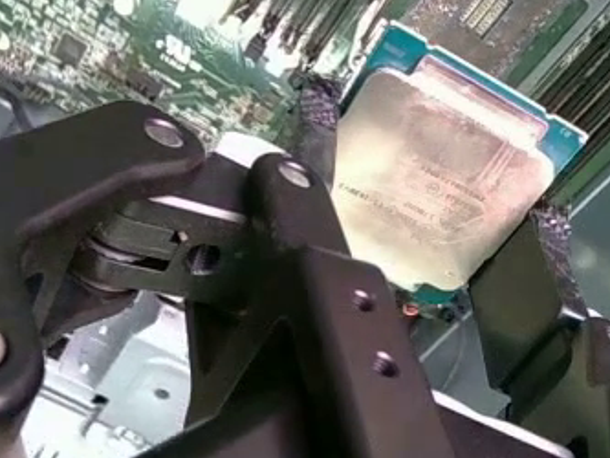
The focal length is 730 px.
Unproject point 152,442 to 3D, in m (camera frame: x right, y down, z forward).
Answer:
(-0.067, 0.095, 0.329)

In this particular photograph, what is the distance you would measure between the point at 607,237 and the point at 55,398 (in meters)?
0.244

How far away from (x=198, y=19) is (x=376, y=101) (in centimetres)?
18.9

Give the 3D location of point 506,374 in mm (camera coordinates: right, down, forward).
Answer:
(37, 26, 129)

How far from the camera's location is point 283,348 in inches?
3.51

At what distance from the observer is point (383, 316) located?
85 mm

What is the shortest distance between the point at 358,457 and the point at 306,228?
4.1cm

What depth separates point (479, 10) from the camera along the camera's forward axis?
0.936 ft

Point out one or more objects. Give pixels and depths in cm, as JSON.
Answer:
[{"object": "cpu", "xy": [444, 169], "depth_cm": 13.9}]

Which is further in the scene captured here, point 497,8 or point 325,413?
point 497,8

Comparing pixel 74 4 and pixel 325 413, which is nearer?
pixel 325 413

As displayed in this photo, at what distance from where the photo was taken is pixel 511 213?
5.64 inches

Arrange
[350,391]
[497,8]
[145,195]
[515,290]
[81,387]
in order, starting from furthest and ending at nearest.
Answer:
[81,387]
[497,8]
[515,290]
[145,195]
[350,391]

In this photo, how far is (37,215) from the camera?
8.1 centimetres

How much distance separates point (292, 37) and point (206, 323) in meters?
0.207

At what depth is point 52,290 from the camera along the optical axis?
9.3 cm

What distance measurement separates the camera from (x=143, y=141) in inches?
4.01

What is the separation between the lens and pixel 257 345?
9.2cm
